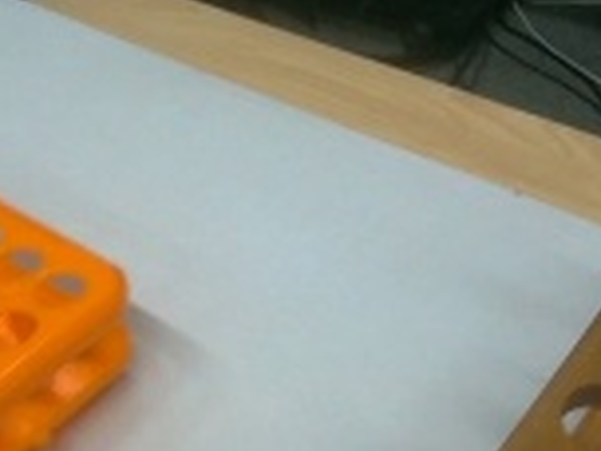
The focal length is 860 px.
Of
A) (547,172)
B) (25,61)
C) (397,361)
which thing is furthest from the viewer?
(25,61)

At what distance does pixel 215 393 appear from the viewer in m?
0.316

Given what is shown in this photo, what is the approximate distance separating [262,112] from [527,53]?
1445 millimetres

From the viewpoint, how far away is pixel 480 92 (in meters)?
1.680

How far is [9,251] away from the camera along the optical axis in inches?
12.01

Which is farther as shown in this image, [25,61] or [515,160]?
[25,61]

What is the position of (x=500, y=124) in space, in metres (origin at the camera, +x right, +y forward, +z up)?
(0.111, 0.489, 0.056)

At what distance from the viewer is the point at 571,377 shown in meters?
0.212

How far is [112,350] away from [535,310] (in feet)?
0.550

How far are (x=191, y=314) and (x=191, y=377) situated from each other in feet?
0.109

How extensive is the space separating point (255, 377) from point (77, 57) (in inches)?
10.84

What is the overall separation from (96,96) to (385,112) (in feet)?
0.539

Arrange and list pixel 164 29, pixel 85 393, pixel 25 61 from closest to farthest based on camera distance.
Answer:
1. pixel 85 393
2. pixel 25 61
3. pixel 164 29

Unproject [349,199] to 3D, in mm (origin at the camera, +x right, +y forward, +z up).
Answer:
(22, 404, 12)

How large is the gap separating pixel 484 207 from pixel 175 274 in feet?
0.475

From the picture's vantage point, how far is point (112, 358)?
303 millimetres

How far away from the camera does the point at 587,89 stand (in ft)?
5.530

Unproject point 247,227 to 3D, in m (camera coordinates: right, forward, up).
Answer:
(-0.025, 0.390, -0.001)

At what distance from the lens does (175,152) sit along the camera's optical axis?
43.6cm

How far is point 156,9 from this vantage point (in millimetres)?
606

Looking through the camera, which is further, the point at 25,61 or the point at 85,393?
the point at 25,61

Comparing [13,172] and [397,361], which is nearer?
[397,361]

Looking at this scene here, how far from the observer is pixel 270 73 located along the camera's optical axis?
0.533 m
